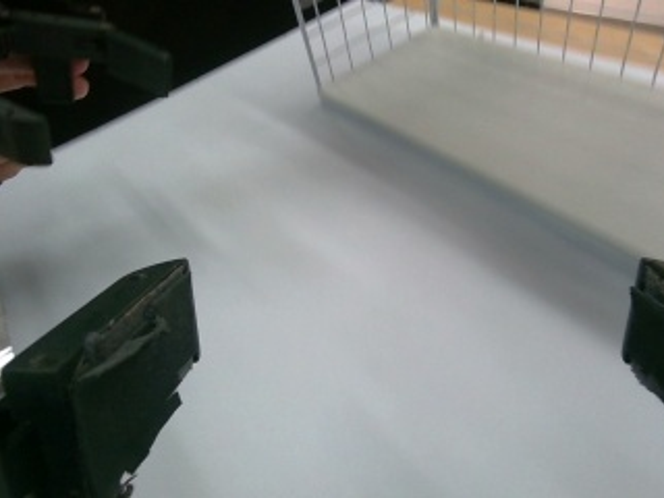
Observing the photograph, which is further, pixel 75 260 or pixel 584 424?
pixel 75 260

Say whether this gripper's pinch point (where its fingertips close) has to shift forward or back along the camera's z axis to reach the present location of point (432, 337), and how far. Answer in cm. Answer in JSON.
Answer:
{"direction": "forward", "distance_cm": 13.0}

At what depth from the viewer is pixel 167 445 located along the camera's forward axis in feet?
0.78

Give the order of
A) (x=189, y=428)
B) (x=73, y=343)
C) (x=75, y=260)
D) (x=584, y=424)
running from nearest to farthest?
(x=73, y=343) < (x=584, y=424) < (x=189, y=428) < (x=75, y=260)

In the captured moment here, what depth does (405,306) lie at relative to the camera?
259 millimetres

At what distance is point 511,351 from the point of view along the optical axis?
22.5 cm

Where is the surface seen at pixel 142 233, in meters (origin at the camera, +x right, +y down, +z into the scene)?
(-0.144, -0.012, 0.358)

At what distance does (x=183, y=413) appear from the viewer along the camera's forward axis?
24.8 centimetres

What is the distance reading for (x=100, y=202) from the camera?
15.66 inches

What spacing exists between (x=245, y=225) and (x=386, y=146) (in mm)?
128

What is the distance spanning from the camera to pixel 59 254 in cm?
36.4

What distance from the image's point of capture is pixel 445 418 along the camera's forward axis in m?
0.21

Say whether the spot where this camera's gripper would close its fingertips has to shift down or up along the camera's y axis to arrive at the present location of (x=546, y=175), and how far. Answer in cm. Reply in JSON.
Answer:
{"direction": "up", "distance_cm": 5.5}

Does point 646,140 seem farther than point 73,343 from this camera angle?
Yes

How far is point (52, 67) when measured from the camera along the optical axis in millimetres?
272

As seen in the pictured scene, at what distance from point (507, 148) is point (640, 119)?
9.7 centimetres

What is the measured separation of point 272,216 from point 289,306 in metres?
0.08

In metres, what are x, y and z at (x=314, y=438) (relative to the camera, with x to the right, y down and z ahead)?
(-0.008, 0.093, 0.222)

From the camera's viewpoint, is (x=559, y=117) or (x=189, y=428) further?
(x=559, y=117)

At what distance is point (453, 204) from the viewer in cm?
30.3

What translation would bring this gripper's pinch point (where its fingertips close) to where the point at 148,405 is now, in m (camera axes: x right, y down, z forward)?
(-0.047, 0.018, -0.037)

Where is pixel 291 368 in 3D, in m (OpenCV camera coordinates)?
(-0.022, 0.066, 0.251)

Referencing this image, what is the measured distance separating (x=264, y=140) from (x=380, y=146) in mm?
109

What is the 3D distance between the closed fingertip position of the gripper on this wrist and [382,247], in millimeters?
182

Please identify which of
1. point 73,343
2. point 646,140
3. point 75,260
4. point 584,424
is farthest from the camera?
point 75,260

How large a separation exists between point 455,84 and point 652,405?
0.961 ft

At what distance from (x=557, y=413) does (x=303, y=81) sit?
15.09 inches
